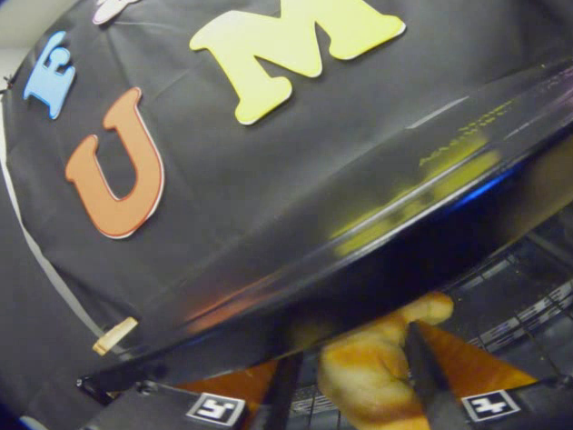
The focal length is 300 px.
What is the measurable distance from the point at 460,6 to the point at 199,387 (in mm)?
658

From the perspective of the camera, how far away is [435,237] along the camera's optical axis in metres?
0.061

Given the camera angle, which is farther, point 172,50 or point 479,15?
point 172,50

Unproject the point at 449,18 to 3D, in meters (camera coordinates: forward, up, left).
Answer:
(0.348, 0.410, -0.265)

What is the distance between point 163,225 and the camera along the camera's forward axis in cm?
50.9

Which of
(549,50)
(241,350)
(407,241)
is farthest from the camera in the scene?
(549,50)

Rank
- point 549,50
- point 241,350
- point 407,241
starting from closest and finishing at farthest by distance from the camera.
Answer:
point 407,241 < point 241,350 < point 549,50

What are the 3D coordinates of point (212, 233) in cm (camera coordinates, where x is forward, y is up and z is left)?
(49.4, -3.5, 13.0)

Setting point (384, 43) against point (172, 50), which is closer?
point (384, 43)

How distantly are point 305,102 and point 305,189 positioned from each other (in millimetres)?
163

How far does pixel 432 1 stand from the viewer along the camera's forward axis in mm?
348

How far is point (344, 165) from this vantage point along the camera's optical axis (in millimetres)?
437

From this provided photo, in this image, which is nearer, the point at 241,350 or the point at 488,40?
the point at 241,350

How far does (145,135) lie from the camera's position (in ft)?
1.670

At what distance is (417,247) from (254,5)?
0.622 meters

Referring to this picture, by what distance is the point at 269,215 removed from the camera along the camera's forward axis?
472 millimetres

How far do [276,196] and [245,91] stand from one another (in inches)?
8.52

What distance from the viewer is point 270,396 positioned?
78 millimetres

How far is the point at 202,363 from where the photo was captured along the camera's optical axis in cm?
9.4

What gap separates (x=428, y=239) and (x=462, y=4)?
0.596 m

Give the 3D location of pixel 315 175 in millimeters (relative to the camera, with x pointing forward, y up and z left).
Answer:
(451, 69, -45)

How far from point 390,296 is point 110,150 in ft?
2.066

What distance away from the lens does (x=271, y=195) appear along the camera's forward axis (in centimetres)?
46.9
